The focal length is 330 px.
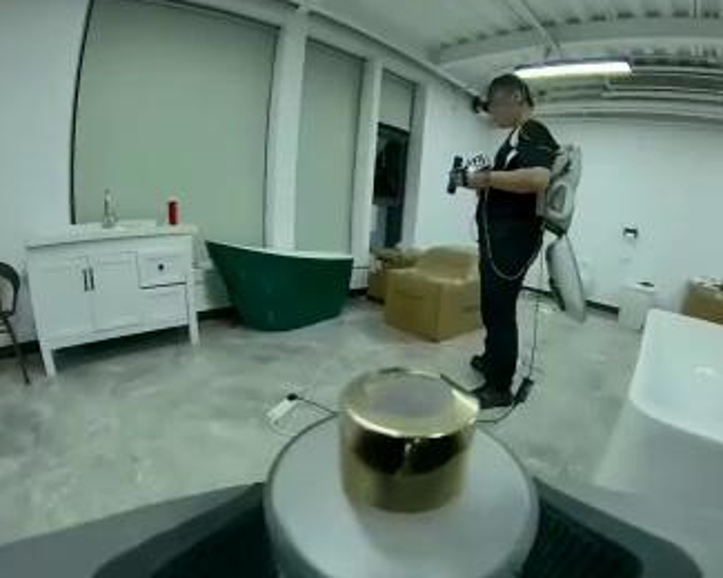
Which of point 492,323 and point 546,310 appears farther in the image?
point 546,310

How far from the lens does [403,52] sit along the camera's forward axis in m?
3.37

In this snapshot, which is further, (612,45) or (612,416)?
(612,45)

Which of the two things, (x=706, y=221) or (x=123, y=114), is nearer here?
(x=123, y=114)

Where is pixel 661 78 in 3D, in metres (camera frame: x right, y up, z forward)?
(3.103, 2.392, 2.493)

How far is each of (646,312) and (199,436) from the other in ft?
14.35

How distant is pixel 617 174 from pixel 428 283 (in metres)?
3.34

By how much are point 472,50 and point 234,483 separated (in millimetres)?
4376

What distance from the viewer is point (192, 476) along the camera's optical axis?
1.06 metres

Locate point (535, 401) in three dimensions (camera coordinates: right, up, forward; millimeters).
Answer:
(1006, -649, 1720)

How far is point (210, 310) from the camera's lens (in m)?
2.83

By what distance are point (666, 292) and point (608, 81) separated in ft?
8.91

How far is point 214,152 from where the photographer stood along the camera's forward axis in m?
2.75

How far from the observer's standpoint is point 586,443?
1.31 metres

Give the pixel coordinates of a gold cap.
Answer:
(410, 436)

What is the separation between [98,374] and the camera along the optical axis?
1740 millimetres

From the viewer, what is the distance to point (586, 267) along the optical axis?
4.03m

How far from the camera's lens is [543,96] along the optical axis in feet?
12.89
